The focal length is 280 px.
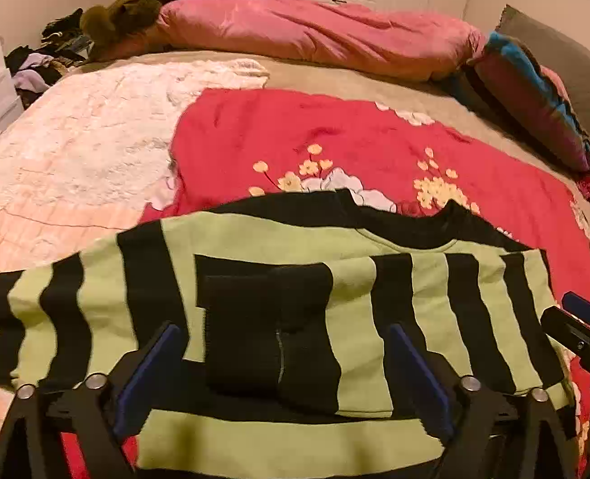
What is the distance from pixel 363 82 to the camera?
22.38 inches

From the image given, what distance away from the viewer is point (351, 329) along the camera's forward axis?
0.652 ft

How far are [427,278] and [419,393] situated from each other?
17.1 cm

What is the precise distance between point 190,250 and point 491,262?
0.975 feet

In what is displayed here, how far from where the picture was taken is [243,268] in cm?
21.4

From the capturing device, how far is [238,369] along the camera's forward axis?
0.15m

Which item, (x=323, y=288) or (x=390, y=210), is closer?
(x=323, y=288)

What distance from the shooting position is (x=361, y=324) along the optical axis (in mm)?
202

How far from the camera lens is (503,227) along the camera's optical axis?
304mm

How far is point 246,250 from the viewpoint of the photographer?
0.22 metres

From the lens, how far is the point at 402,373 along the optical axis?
0.09m

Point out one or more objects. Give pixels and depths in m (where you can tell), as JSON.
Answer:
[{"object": "pink duvet", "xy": [318, 35], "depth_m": 0.553}, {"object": "red floral blanket", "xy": [327, 144], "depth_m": 0.344}, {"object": "cream blanket", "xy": [78, 144], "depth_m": 0.321}, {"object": "striped pillow", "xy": [531, 99]}]

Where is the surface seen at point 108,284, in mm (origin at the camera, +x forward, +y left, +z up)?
(182, 147, -34)

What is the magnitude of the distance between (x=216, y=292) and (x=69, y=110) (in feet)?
1.85

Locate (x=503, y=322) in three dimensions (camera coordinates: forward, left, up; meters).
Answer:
(0.212, -0.210, -0.079)

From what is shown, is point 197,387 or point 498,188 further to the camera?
point 498,188

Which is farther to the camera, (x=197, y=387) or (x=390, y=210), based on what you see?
(x=390, y=210)

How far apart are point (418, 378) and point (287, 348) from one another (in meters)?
0.10
